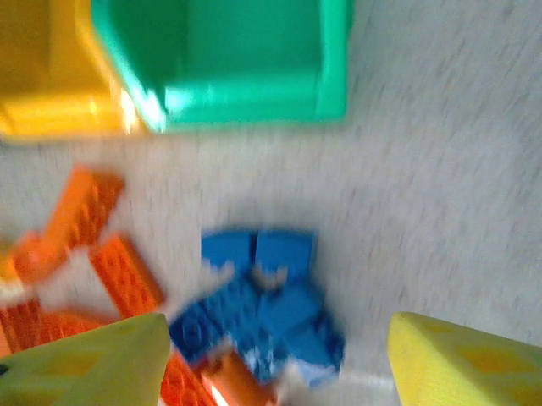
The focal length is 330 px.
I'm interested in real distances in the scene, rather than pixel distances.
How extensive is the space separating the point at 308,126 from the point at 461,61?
3.74 inches

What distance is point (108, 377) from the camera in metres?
0.061

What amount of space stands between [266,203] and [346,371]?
120 mm

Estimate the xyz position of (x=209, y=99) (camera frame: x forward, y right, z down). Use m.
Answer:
(0.186, -0.035, -0.060)

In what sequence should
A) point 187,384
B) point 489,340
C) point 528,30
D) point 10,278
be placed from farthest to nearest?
point 10,278, point 187,384, point 528,30, point 489,340

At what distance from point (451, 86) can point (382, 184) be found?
0.069 m

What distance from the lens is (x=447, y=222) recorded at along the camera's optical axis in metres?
0.193

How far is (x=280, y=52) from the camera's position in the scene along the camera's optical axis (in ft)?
0.697

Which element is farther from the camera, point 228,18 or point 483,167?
point 228,18

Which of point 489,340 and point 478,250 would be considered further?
point 478,250

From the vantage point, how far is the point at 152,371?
0.268 ft

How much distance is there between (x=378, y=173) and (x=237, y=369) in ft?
0.487

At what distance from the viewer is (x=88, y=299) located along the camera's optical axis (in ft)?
0.855

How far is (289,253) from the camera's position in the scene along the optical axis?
0.186 meters

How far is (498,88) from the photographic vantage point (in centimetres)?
18.5

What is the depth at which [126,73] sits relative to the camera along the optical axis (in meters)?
0.174

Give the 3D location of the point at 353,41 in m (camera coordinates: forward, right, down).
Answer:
(0.204, 0.050, -0.103)
